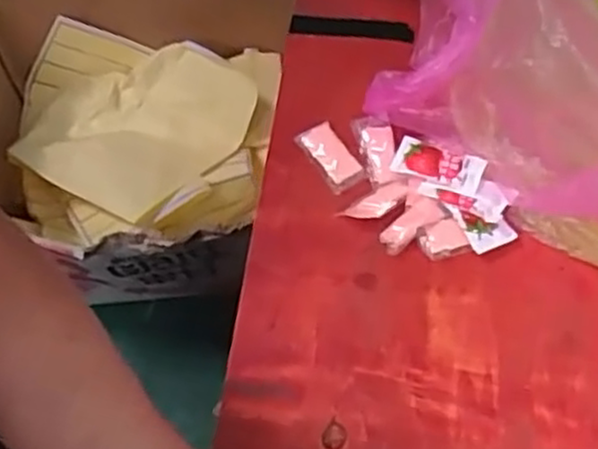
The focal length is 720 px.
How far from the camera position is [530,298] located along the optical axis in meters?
0.411

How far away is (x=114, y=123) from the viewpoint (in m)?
1.191

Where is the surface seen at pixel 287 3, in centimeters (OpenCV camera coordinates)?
(-1.5, -34.8, 113.1)

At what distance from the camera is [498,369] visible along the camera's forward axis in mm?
394

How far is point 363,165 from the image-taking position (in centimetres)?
46.1

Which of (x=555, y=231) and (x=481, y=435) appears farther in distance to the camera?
(x=555, y=231)

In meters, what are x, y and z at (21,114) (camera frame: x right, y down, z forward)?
(-0.431, -0.180, 1.248)

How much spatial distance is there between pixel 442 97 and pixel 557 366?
17.9 cm

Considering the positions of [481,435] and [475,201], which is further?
[475,201]

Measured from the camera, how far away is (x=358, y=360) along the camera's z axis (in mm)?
405

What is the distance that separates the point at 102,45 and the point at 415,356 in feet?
3.242

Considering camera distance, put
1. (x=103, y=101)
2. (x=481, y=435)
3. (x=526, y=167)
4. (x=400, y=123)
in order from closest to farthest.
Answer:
1. (x=481, y=435)
2. (x=526, y=167)
3. (x=400, y=123)
4. (x=103, y=101)

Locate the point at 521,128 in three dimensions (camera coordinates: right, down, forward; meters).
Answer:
(0.135, -0.058, 0.419)

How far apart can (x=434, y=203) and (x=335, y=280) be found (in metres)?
0.076

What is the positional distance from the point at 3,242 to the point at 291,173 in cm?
16.8

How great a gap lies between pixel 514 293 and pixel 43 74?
104.5cm

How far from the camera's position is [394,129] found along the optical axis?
0.467 m

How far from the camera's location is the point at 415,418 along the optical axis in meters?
0.386

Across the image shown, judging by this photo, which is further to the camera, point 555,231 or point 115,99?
point 115,99

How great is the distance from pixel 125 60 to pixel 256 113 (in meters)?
0.265

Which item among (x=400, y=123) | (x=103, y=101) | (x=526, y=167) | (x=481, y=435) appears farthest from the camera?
(x=103, y=101)

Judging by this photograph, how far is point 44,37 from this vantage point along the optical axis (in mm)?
1225

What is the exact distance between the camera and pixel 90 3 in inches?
47.05
